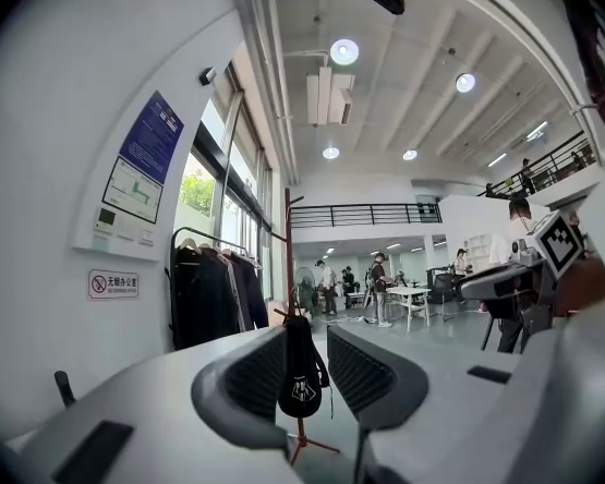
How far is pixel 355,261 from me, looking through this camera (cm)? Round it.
It's 558 centimeters away.
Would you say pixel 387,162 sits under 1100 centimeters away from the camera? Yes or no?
yes
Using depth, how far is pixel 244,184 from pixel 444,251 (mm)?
Somewhere around 6901 millimeters.
